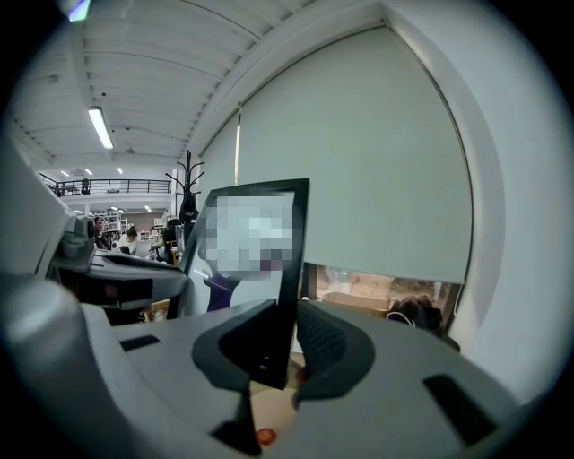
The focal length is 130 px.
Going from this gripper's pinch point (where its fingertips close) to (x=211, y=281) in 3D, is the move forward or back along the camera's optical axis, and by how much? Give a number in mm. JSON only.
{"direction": "forward", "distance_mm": 24}

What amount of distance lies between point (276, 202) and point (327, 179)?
0.672 metres

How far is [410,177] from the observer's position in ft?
1.502

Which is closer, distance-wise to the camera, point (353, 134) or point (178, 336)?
point (178, 336)

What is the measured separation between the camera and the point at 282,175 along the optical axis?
0.929 m

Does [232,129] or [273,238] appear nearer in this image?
[273,238]

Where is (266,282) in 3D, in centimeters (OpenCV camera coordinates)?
(-2.0, 4.7, 11.9)

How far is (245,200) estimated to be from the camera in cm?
15.3

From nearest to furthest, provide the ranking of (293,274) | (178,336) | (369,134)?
(178,336), (293,274), (369,134)

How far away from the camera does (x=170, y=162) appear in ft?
8.005

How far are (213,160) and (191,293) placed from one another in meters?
2.276

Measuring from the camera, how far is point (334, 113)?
0.645 metres

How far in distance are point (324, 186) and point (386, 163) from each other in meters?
0.343

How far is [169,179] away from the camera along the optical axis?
527.6 cm

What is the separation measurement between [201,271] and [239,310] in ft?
0.296

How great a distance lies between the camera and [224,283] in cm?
12.7

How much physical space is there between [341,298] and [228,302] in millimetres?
646

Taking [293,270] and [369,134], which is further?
[369,134]

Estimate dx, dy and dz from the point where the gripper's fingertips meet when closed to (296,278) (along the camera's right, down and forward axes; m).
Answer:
(0.014, -0.012, 0.008)

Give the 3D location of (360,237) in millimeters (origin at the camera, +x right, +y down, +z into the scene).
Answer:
(358, 29, 623)

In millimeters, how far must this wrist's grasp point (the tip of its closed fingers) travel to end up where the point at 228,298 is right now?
57

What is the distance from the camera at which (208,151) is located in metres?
1.993

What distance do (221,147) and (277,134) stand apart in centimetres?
115.3

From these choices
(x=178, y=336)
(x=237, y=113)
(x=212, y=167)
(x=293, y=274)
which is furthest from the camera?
(x=212, y=167)

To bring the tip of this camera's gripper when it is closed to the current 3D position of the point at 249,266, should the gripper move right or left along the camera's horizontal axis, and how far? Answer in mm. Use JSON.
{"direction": "left", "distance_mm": 31}

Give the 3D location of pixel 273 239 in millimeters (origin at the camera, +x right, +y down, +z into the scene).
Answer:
(-15, 8, 131)

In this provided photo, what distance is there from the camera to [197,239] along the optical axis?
0.151 meters
